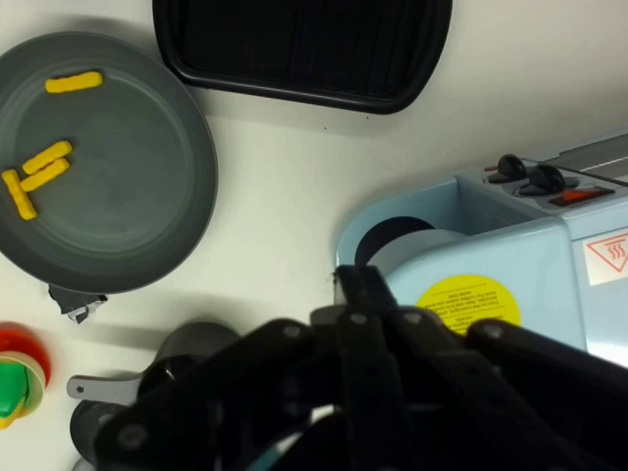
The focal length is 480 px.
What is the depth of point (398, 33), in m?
0.436
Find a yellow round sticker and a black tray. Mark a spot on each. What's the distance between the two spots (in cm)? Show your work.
Yellow round sticker: pixel (466, 298), depth ≈ 29.1 cm
Black tray: pixel (330, 53), depth ≈ 44.5 cm
Difference across the image ≈ 21.7 cm
Depth difference = 44.5 − 29.1 = 15.4 cm
Distance = √(difference across the image² + depth difference²) = √(21.7² + 15.4²) = 26.6 cm
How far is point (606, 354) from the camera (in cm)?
29.9
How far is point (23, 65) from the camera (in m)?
0.447
